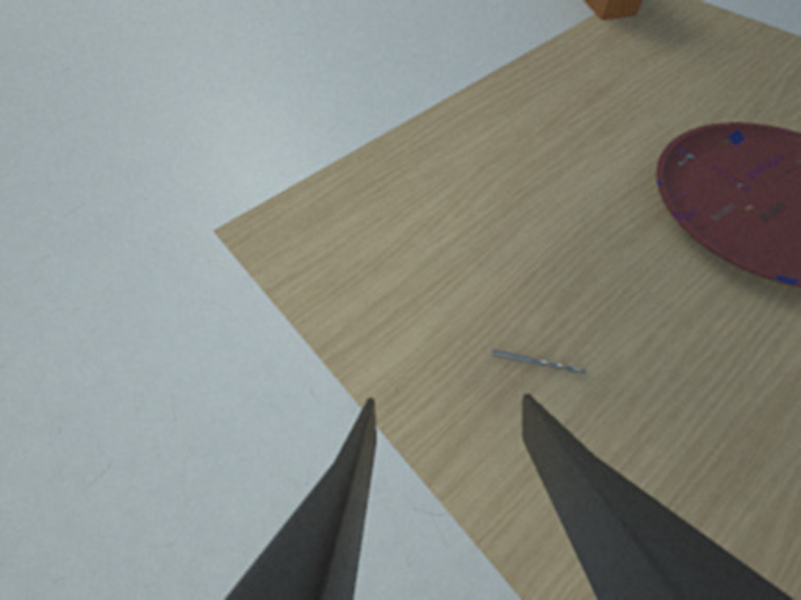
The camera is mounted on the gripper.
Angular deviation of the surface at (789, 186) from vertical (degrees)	90°
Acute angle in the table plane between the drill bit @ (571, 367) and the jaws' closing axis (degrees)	15°
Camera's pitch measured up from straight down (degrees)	32°
